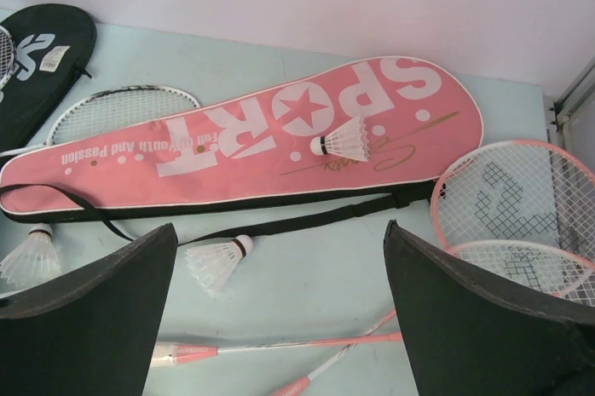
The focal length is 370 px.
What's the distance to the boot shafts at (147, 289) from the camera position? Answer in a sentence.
This photo doesn't show any boot shafts.

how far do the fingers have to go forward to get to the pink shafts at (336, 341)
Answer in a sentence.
Along where the gripper points, the separation between its tips and the pink shafts at (336, 341) is 4cm.

